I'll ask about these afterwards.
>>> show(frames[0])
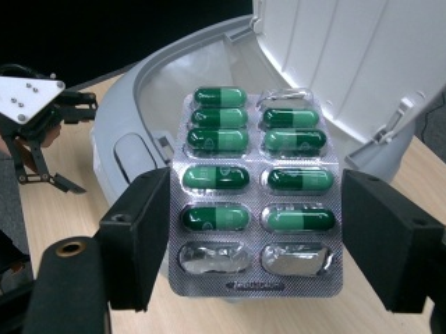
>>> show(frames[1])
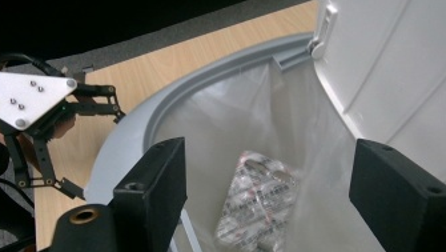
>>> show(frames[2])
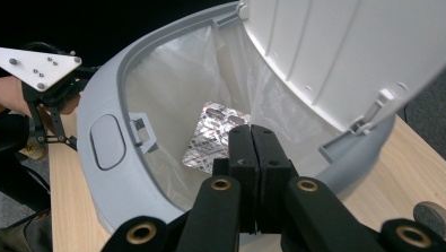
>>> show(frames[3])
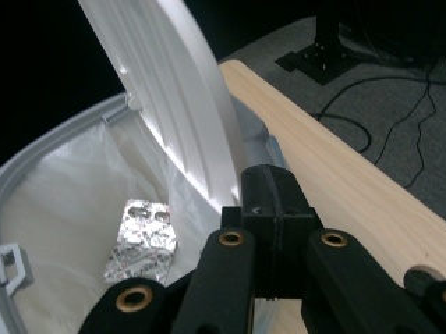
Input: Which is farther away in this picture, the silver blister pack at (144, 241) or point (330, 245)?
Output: The silver blister pack at (144, 241)
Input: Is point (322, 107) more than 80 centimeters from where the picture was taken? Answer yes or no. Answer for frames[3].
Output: Yes
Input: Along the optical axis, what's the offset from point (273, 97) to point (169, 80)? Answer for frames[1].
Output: 30.0 centimeters
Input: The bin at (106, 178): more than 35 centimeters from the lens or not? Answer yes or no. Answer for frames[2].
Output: No
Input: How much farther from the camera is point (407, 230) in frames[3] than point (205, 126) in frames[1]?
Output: 17.6 centimeters
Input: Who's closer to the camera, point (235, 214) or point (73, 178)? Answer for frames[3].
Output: Point (235, 214)
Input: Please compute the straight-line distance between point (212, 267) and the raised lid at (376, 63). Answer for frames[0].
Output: 15.9 centimeters
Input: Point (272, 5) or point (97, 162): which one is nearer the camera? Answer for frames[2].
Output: Point (97, 162)
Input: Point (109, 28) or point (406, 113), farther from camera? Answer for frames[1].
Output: Point (109, 28)
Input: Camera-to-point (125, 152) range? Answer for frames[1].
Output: 15.8 centimeters
